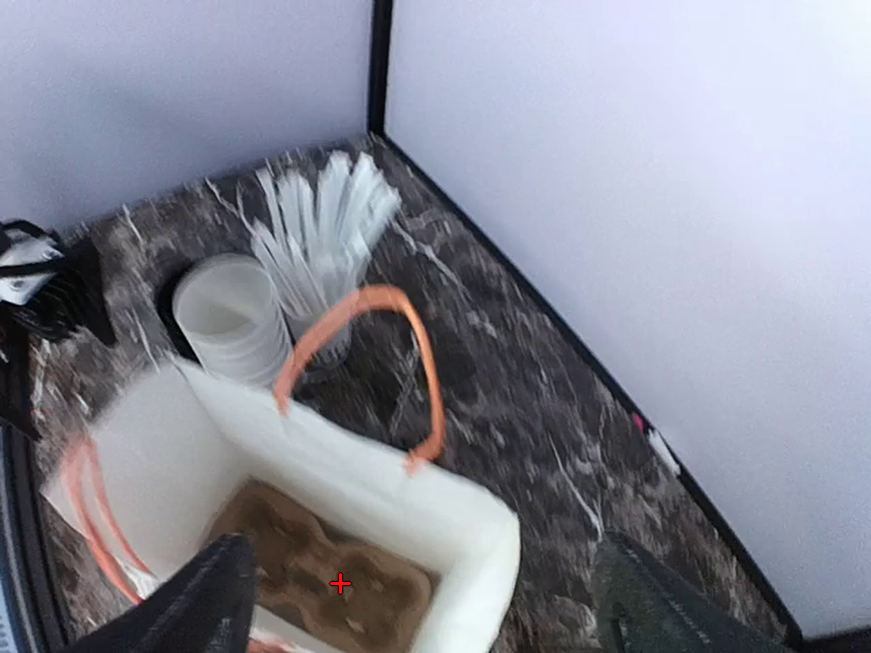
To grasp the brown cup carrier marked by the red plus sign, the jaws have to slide left.
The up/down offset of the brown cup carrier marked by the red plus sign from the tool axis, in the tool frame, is 11 inches down.
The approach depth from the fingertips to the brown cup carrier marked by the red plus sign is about 7 inches.
